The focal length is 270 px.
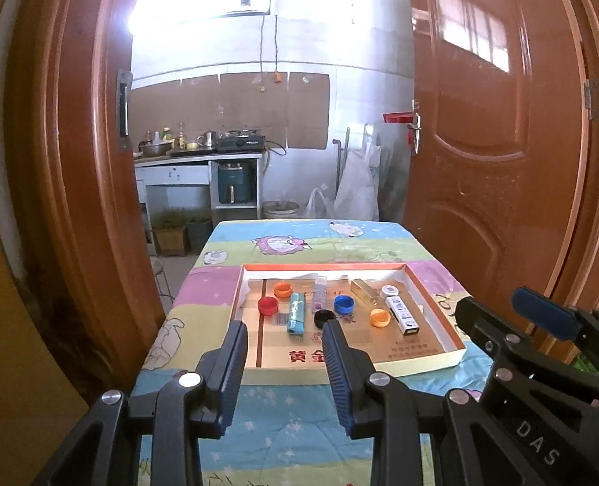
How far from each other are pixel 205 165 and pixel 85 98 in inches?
62.44

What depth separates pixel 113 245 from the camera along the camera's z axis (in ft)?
0.810

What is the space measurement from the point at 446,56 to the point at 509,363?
1098 mm

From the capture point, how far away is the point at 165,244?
1.870 metres

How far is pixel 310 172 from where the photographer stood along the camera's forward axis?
7.165 feet

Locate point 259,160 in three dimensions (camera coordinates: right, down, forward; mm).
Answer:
(-253, -537, 1693)

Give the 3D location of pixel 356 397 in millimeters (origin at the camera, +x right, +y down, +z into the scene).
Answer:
(18, 47, 72)

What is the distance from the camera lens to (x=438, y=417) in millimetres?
61

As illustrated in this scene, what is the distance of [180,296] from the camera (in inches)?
16.33

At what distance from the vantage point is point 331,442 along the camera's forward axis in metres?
0.208

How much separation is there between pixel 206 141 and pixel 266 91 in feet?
2.057

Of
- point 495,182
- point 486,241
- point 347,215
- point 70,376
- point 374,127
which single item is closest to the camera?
point 70,376

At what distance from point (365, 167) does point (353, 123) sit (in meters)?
0.810

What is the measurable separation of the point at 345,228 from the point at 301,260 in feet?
0.757

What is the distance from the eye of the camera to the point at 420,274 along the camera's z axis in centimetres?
51.3

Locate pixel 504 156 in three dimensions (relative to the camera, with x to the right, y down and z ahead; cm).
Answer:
(57.6, -25.0, 56.8)

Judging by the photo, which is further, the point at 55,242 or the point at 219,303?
the point at 219,303

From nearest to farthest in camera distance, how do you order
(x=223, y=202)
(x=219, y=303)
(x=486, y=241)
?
(x=219, y=303)
(x=486, y=241)
(x=223, y=202)

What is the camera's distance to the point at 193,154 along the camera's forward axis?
1615mm

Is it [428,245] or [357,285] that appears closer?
[357,285]

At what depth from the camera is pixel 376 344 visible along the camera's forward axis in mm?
332

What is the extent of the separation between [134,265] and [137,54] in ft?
8.303

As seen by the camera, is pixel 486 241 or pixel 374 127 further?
pixel 374 127
